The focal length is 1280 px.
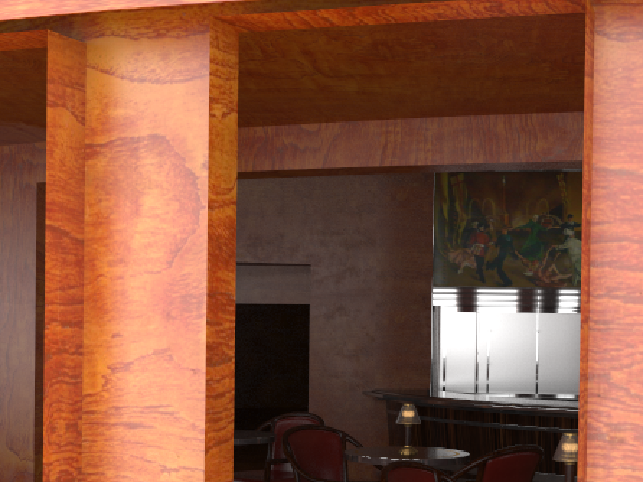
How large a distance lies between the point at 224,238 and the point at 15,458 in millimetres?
3870

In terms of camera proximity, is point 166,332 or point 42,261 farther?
point 42,261

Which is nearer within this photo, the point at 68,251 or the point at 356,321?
the point at 68,251

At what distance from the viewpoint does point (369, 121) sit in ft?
18.3

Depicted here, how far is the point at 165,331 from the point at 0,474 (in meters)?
3.75

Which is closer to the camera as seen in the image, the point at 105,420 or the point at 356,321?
the point at 105,420

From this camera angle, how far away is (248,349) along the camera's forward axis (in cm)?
2737

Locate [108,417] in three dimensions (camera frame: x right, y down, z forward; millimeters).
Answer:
(-525, 436, 3146)

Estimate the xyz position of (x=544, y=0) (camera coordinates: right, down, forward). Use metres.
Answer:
(0.47, -0.50, 2.72)

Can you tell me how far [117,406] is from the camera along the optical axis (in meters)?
3.14

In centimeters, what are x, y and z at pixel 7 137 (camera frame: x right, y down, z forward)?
(-152, -50, 633)

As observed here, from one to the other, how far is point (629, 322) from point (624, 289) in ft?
0.24

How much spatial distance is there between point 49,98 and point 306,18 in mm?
653

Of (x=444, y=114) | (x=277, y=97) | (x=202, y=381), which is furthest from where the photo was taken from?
(x=444, y=114)

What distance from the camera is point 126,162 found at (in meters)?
3.17

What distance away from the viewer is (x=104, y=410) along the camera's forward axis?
3152 mm

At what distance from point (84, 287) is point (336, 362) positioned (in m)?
11.4

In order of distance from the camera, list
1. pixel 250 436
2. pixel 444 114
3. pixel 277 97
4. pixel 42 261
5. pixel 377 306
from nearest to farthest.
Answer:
pixel 277 97 → pixel 444 114 → pixel 42 261 → pixel 250 436 → pixel 377 306

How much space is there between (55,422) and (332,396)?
11509 mm

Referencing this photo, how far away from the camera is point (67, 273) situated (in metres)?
3.13

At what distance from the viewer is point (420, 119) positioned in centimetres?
550

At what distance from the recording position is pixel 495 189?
48.1 ft

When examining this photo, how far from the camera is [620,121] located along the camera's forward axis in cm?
277
